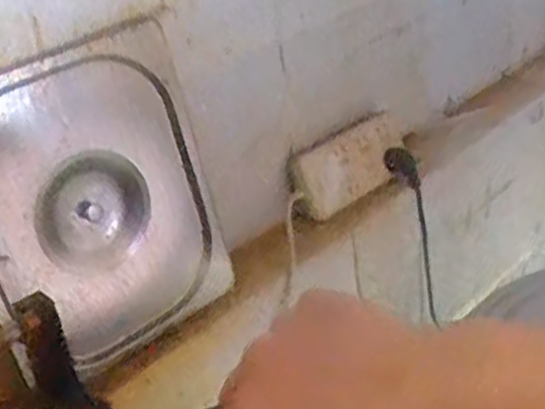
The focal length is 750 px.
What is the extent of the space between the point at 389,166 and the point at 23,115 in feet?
1.628

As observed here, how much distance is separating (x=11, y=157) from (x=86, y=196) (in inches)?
3.40

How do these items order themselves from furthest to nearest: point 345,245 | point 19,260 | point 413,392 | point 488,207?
point 488,207
point 345,245
point 19,260
point 413,392

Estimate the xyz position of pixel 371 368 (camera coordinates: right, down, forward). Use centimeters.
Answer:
(4.2, 6.9, 31.5)

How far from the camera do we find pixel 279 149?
3.003 ft

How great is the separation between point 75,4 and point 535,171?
0.857 meters

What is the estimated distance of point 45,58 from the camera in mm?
668

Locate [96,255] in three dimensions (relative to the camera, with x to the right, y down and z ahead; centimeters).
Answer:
(-17.7, 5.1, 74.7)

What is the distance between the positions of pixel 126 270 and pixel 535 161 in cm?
77.0

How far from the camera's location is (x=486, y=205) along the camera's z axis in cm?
116.1

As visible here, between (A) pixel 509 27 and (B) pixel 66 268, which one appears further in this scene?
(A) pixel 509 27

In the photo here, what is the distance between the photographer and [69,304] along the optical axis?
731 millimetres

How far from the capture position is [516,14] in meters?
1.194

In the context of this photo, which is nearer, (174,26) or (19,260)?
(19,260)

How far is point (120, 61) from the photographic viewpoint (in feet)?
2.341

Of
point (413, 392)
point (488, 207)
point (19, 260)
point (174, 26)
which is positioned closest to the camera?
point (413, 392)

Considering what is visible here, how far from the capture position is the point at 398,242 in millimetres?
1010

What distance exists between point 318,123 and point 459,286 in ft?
1.372

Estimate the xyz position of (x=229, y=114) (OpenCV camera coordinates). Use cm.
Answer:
(-4.9, -10.1, 83.6)

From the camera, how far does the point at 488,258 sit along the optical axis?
122.7 cm

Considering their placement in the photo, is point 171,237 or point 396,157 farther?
point 396,157

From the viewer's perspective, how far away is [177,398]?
2.590ft
